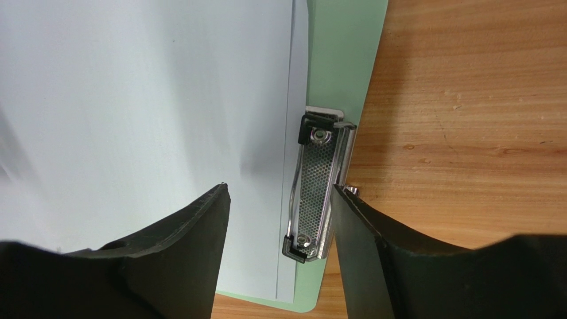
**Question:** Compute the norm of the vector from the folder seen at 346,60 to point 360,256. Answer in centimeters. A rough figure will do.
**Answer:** around 8 cm

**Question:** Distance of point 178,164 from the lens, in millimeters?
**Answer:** around 172 mm

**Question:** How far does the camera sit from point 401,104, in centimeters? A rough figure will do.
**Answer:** around 13 cm

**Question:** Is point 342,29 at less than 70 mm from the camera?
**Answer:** nope

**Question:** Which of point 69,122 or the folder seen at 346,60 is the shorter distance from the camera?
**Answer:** the folder seen at 346,60

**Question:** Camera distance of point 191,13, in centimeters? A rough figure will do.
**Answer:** around 13 cm

